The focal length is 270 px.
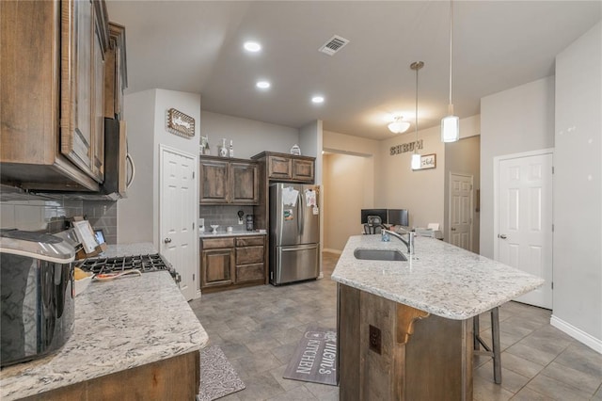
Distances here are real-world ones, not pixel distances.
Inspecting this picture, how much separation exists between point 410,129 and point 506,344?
4.19 metres

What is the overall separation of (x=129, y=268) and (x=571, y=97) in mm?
4378

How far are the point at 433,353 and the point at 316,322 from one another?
1.78 metres

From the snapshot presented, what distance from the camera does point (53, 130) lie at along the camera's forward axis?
593mm

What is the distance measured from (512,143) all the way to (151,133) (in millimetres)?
4821

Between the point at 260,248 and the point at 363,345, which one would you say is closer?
the point at 363,345

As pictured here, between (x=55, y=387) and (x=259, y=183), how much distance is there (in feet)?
13.7

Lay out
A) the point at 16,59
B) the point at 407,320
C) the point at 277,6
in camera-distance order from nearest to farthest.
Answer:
the point at 16,59
the point at 407,320
the point at 277,6

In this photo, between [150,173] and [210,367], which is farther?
[150,173]

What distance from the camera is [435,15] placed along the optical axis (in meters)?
2.28

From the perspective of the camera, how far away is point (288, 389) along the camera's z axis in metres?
1.96

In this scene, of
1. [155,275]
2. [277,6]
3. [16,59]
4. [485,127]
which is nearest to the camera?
[16,59]

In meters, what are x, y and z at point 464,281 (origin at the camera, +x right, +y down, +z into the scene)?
(0.88, 0.44, 1.45)

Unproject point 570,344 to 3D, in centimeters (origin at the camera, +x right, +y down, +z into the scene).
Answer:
(259, 139, 256)

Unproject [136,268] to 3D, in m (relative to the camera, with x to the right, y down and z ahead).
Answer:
(-1.06, 0.44, 1.73)

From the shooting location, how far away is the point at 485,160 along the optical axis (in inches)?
160

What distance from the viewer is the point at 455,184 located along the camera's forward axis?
212 inches

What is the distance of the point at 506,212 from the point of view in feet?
12.6

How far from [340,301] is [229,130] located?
13.0ft

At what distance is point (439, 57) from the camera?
116 inches

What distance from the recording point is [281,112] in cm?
462

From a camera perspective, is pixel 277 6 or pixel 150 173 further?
pixel 150 173

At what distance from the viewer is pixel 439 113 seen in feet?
15.1
